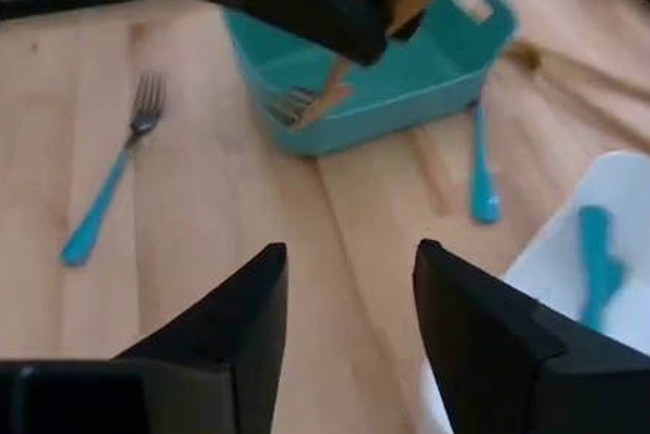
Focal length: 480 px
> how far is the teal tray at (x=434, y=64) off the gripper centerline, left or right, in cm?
Right by 10.0 cm
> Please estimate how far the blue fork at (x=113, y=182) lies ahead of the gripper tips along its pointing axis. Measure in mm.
235 mm
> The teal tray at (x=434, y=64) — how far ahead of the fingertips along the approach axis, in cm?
34.7 cm
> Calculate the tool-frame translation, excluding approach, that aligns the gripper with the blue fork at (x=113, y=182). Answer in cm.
Left by 15.9 cm, then down by 7.3 cm
